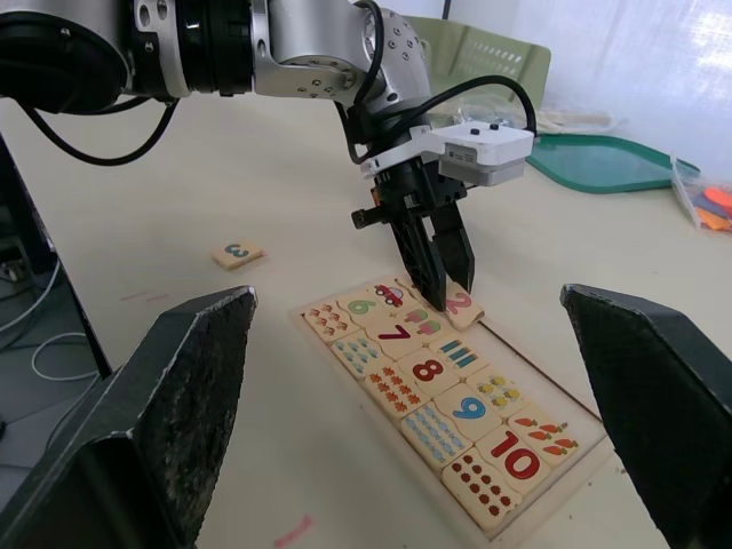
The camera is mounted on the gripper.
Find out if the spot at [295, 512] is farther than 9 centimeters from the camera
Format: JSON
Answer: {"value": true}
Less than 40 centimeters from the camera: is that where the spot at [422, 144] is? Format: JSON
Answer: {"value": true}
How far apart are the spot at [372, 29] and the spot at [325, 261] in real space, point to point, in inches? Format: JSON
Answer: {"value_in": 7.1}
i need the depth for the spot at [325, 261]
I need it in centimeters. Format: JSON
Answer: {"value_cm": 38.3}
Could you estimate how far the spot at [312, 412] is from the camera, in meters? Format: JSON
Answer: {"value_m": 0.263}
